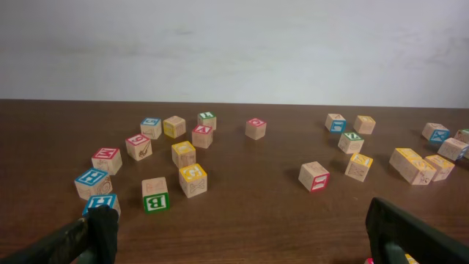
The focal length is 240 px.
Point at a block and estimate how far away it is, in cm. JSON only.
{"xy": [193, 174], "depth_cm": 33.0}
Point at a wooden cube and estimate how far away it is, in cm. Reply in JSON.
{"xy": [313, 178], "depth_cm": 34.6}
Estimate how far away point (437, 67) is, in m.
0.647
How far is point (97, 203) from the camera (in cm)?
27.4
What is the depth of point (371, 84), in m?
0.651
